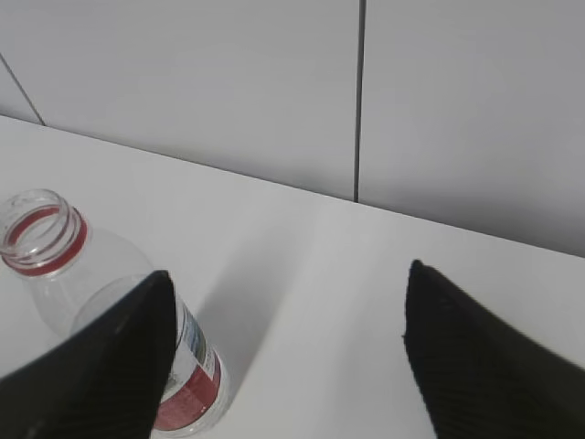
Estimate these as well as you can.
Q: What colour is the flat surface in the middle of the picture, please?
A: White or very light grey
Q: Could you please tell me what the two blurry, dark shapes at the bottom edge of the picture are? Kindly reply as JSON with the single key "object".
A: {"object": "gripper fingers"}
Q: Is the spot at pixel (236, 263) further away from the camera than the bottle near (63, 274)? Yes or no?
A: yes
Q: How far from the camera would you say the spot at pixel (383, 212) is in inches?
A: 17.2 inches
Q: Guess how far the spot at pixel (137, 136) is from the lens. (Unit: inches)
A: 20.6 inches
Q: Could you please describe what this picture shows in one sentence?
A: A clear plastic, bottle-like container with red bands is at the lower left of a plain white surface, with pale grey panels behind it and blurry dark gripper fingers at the bottom edge.
